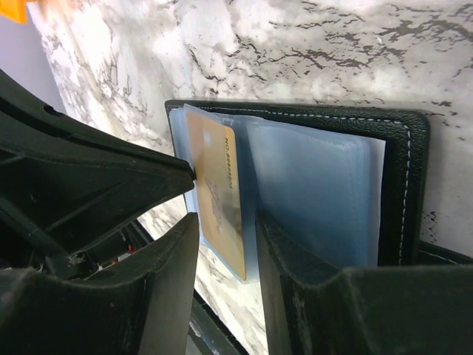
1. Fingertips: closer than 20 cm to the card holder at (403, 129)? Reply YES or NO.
YES.
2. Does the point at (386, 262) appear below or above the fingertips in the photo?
Below.
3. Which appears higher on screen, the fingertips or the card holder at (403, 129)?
The card holder at (403, 129).
